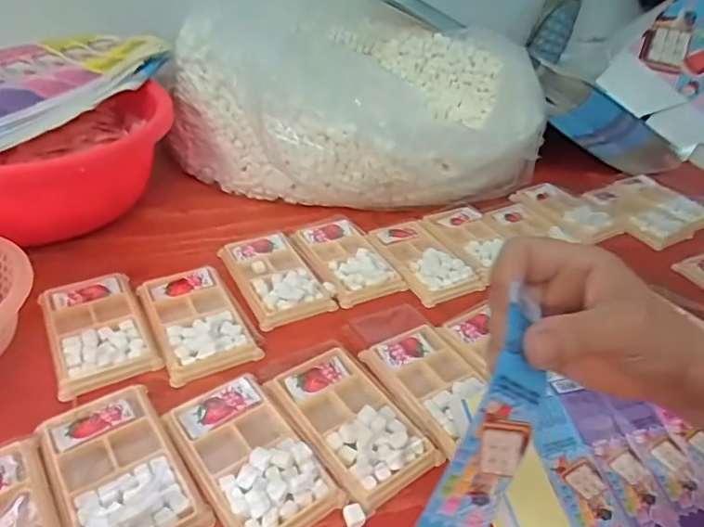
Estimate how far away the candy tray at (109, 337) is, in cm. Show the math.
Edge pixels: (76, 282), (112, 384)
Actual size ≈ 9.8 cm
Apparent size = sqrt((112 - 76)^2 + (384 - 282)^2) = 108 px
Focal length ≈ 530 px
Depth = focal length * actual size / apparent size = 530 * 9.8 / 108 = 48.1 cm
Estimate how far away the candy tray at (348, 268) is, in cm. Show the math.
Edge pixels: (289, 235), (407, 289)
Actual size ≈ 14.6 cm
Apparent size = sqrt((407 - 289)^2 + (289 - 235)^2) = 130 px
Depth = focal length * actual size / apparent size = 530 * 14.6 / 130 = 59.5 cm
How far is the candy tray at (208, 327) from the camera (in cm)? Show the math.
Edge pixels: (182, 272), (218, 372)
Actual size ≈ 10.0 cm
Apparent size = sqrt((218 - 182)^2 + (372 - 272)^2) = 106 px
Depth = focal length * actual size / apparent size = 530 * 10.0 / 106 = 50.0 cm
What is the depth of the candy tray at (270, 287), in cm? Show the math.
Edge pixels: (218, 251), (338, 307)
Actual size ≈ 14.1 cm
Apparent size = sqrt((338 - 218)^2 + (307 - 251)^2) = 132 px
Depth = focal length * actual size / apparent size = 530 * 14.1 / 132 = 56.6 cm
